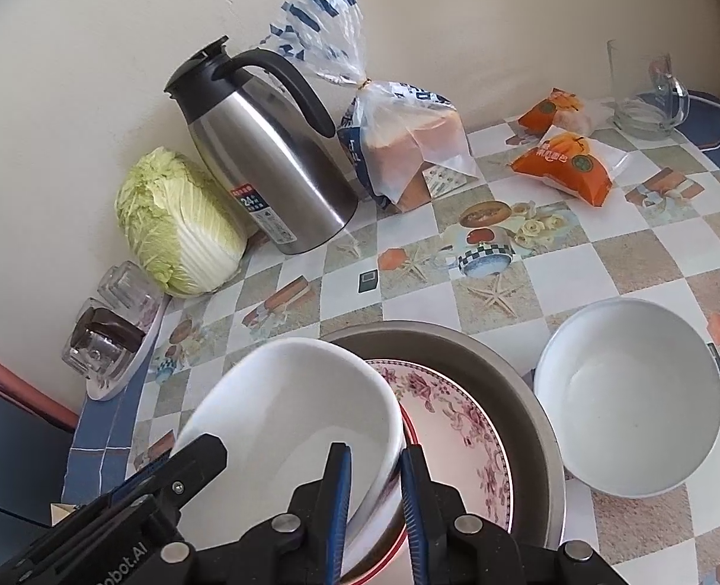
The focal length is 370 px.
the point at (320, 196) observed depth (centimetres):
41.5
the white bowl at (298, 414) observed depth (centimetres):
16.6
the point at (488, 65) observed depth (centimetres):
39.6
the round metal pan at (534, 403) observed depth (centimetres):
16.0
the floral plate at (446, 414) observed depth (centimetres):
19.8
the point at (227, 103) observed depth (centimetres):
32.7
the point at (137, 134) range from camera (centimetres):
44.8
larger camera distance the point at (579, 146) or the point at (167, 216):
point at (167, 216)
